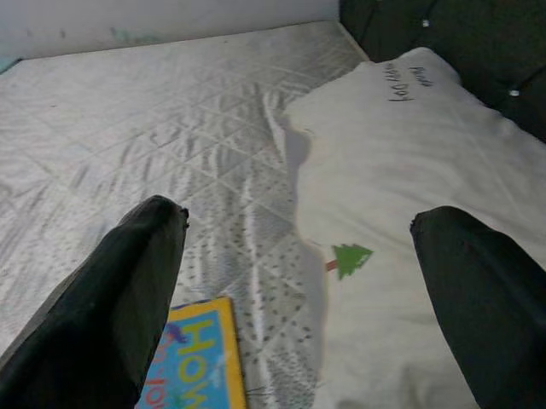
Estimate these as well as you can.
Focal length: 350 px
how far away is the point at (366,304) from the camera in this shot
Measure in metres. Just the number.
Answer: 0.346
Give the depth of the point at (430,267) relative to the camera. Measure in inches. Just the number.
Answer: 3.8
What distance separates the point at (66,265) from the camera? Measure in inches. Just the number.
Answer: 22.2
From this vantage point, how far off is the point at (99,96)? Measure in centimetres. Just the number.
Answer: 103.5
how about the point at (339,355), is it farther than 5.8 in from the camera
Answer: yes
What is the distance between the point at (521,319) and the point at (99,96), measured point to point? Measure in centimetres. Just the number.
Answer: 117.5
